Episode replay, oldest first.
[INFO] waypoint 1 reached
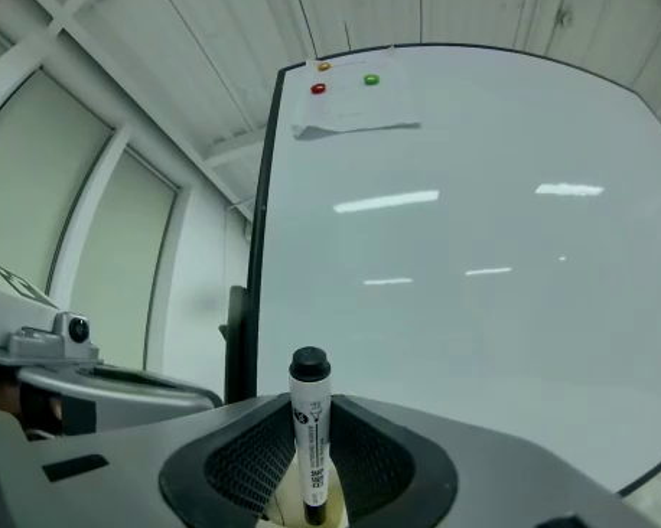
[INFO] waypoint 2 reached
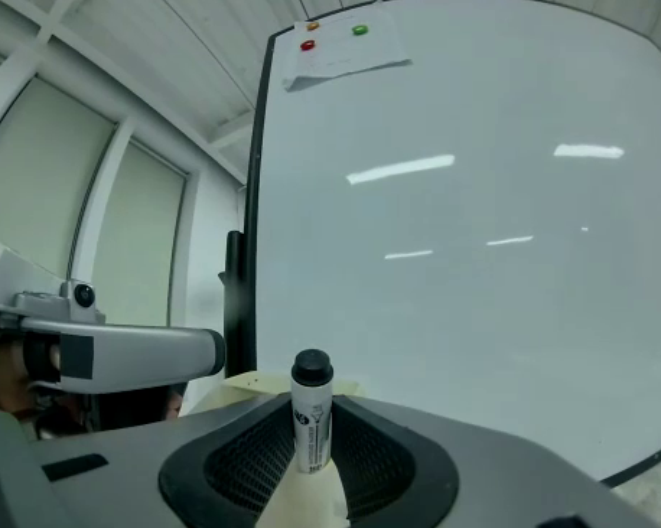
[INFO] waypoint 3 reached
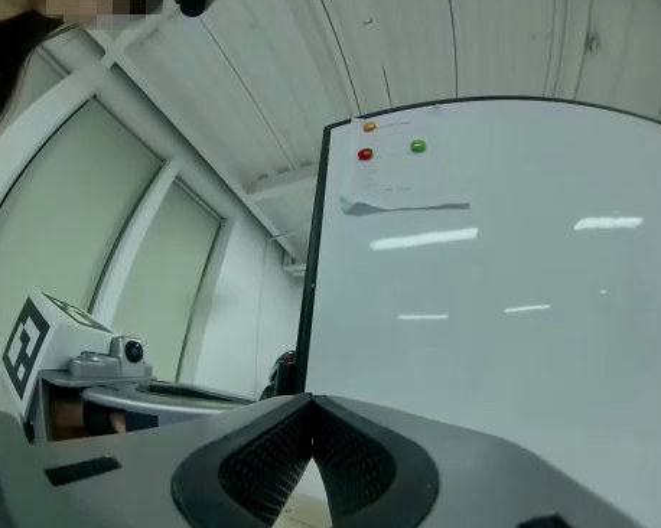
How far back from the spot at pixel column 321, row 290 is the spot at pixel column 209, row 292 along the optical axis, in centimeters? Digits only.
142.3
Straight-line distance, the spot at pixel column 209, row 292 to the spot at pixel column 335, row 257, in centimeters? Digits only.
177.6
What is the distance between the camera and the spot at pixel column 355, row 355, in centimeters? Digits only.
24.5
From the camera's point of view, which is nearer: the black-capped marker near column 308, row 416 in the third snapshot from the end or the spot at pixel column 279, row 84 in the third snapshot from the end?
black-capped marker near column 308, row 416 in the third snapshot from the end
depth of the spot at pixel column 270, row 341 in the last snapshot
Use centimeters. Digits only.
229.3
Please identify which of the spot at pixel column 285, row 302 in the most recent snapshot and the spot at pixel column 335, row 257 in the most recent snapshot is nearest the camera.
spot at pixel column 335, row 257 in the most recent snapshot
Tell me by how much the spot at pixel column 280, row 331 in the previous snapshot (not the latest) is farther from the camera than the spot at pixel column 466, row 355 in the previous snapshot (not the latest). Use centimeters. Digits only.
5.7
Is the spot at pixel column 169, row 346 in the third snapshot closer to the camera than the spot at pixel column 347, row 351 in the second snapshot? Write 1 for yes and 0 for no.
0
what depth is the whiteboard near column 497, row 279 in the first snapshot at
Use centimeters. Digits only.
19.6
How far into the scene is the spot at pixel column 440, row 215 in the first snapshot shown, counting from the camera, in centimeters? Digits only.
23.1
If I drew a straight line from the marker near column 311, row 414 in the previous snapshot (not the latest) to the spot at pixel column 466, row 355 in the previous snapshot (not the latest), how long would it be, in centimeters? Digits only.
14.0
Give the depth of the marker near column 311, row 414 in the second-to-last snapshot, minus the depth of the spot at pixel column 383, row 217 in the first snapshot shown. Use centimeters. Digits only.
-16.2
